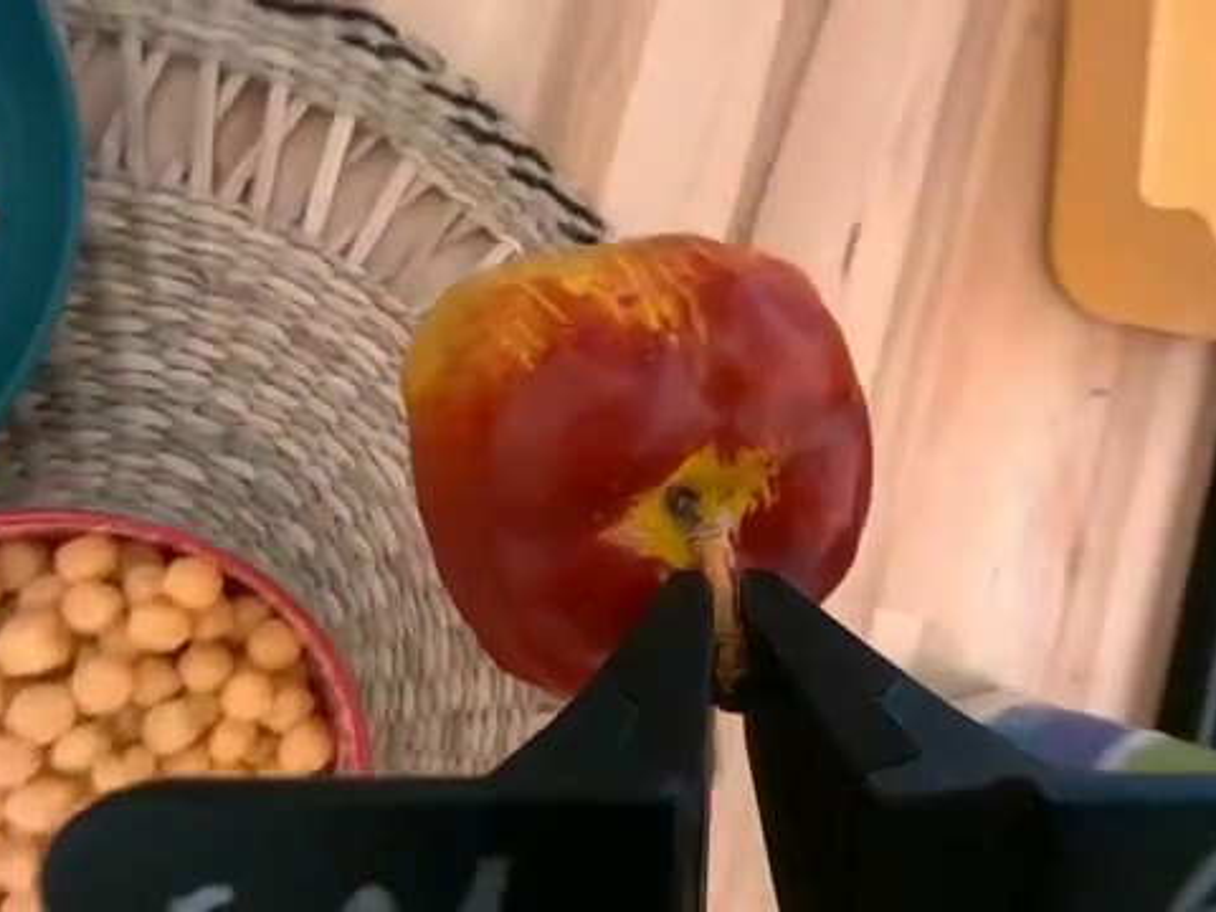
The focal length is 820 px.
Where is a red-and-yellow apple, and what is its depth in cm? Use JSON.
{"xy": [639, 457], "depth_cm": 10.2}
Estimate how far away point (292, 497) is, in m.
0.216
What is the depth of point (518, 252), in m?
0.238
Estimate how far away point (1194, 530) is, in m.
0.341
